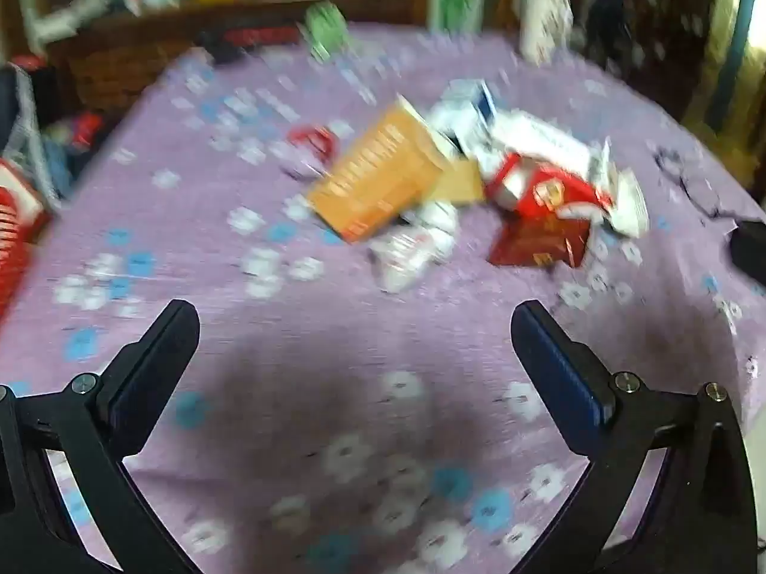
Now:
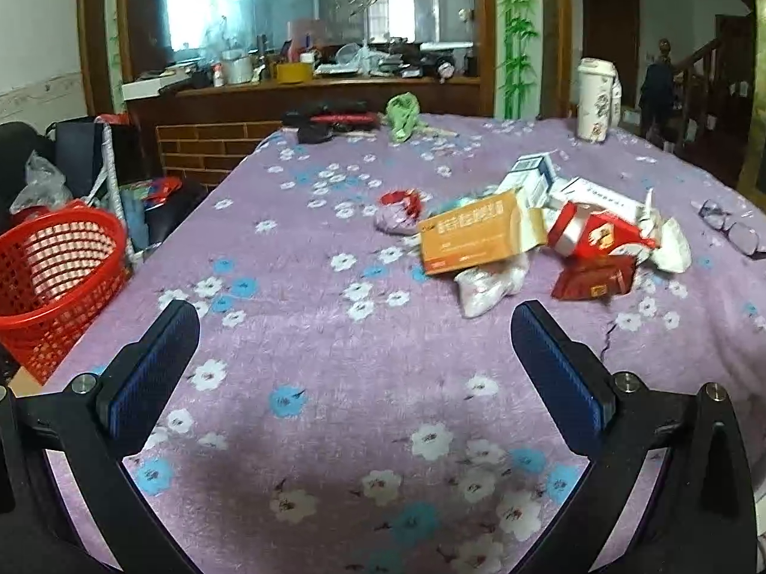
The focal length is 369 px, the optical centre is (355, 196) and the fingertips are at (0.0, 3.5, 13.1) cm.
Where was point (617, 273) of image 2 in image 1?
[566, 243]
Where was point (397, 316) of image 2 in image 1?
[305, 293]
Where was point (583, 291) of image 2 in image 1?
[524, 257]
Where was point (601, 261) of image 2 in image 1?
[548, 224]
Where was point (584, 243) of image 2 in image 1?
[529, 200]
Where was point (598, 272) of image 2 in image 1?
[543, 238]
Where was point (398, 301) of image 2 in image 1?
[305, 273]
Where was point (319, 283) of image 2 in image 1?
[219, 253]
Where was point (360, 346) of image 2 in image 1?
[263, 335]
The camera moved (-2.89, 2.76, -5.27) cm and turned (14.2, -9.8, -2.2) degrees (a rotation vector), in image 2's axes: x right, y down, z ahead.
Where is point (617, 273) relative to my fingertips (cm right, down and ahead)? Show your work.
In image 1: (566, 243)
Lens distortion: too large to triangulate
Estimated depth ≈ 23.0 cm
Right of the camera ≈ 20.4 cm
Down from the camera ≈ 6.0 cm
From the fingertips = (right, down, depth) - fingertips = (20.4, 6.0, 23.0) - (0.0, 3.5, 13.1) = (20.4, 2.5, 9.9) cm
Between the fingers? no
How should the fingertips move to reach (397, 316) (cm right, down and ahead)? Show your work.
In image 1: (305, 293)
Lens distortion: small
With the camera's turn undone = (305, 293) rotated by (-14.2, 9.8, 2.2) degrees = (361, 397)
Disparity in y = 397 - 316 = 81 px
Pixels from centre = 397 - 196 = 201 px
Depth = (focal length · move down - pixels from centre · move ahead) / disparity = (369 · 2.76 - 201 · (-5.27)) / 81 = (1018.44 - (-1059.27)) / 81 = 2077.71 / 81 = 25.7 cm
Right of the camera ≈ 3.0 cm
Down from the camera ≈ 8.7 cm
From the fingertips = (right, down, depth) - fingertips = (3.0, 8.7, 25.7) - (0.0, 3.5, 13.1) = (3.0, 5.2, 12.6) cm
Between the fingers? no
